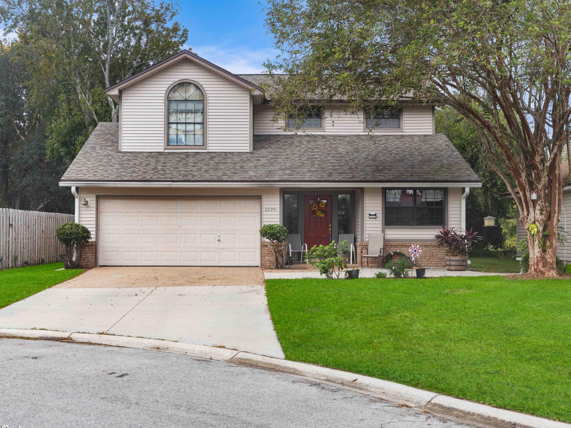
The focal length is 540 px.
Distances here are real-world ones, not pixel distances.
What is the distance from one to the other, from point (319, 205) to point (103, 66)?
17.8 metres

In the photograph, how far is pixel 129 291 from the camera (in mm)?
11656

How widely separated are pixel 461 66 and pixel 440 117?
60.7 ft

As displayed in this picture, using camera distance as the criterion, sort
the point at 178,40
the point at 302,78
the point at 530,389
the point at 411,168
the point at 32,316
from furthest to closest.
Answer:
the point at 178,40, the point at 411,168, the point at 302,78, the point at 32,316, the point at 530,389

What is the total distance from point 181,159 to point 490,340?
12250 mm

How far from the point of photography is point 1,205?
3955cm

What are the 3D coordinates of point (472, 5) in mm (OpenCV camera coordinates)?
(3910, -4363, 11329)

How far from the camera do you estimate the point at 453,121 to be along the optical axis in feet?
91.5

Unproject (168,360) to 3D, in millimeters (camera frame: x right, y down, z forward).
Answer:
(-1403, 1766, 6425)

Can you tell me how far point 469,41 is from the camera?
11195 millimetres

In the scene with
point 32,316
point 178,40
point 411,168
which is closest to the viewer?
point 32,316

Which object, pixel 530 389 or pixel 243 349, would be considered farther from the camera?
pixel 243 349

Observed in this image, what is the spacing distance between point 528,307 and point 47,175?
102 ft

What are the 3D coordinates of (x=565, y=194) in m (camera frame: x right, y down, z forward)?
(9.86, -0.70, 19.27)

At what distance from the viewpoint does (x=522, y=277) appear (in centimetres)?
1311

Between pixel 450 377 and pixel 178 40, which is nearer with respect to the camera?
pixel 450 377

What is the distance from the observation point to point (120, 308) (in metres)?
9.70

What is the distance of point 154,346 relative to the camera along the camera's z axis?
23.6ft

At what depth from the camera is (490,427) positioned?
442 cm

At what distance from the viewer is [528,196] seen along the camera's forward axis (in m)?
13.6

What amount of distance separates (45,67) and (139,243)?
683 inches

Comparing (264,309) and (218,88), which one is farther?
(218,88)

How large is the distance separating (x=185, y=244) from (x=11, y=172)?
81.1 ft
